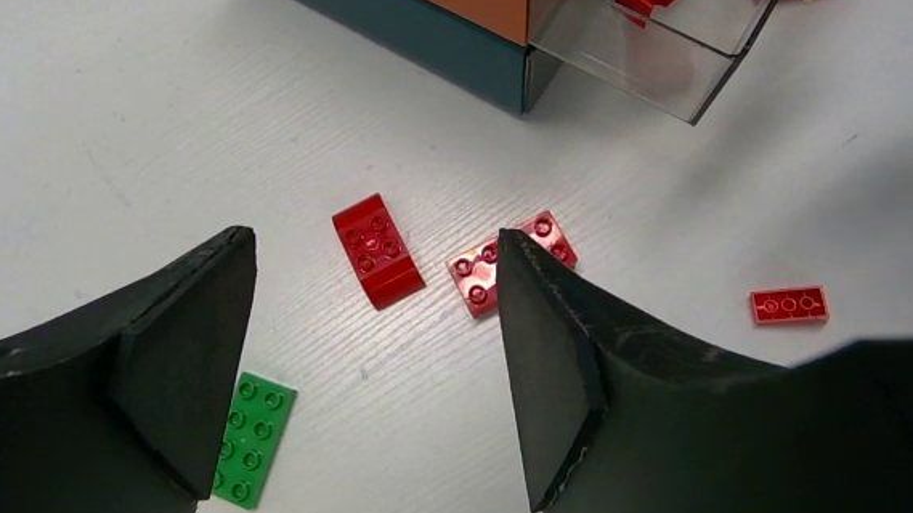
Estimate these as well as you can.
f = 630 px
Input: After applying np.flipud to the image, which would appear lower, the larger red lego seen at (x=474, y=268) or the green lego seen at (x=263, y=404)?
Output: the larger red lego
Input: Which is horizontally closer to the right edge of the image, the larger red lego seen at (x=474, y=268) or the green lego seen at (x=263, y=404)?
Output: the larger red lego
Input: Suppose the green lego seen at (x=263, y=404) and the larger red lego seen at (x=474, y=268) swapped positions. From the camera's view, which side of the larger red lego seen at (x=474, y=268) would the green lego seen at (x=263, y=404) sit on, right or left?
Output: right
